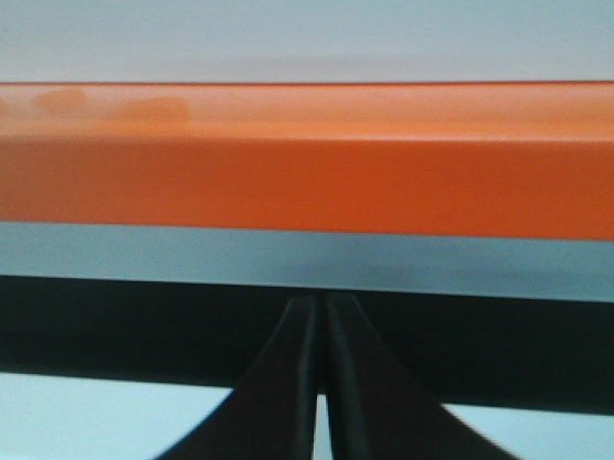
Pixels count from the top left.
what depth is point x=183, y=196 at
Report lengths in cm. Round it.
About 11cm.

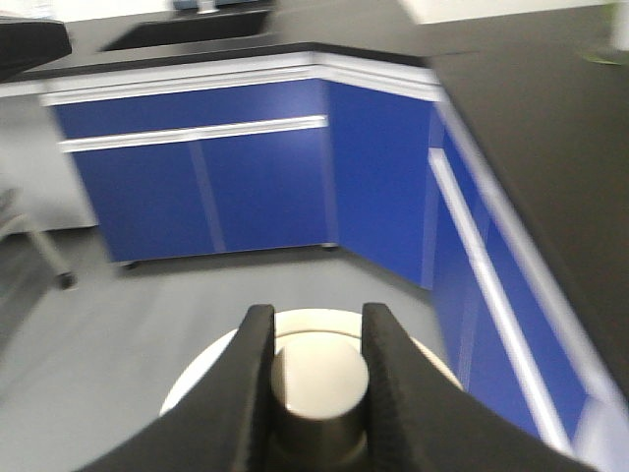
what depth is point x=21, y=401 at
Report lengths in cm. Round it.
About 135cm.

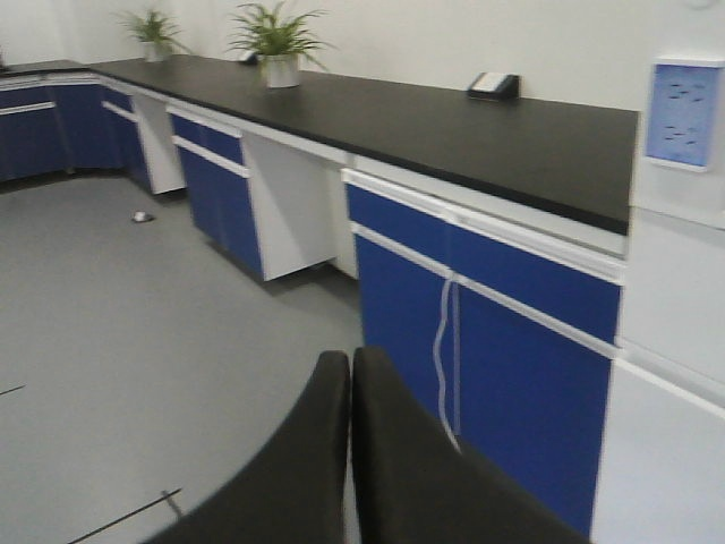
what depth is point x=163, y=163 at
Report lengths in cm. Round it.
About 330cm.

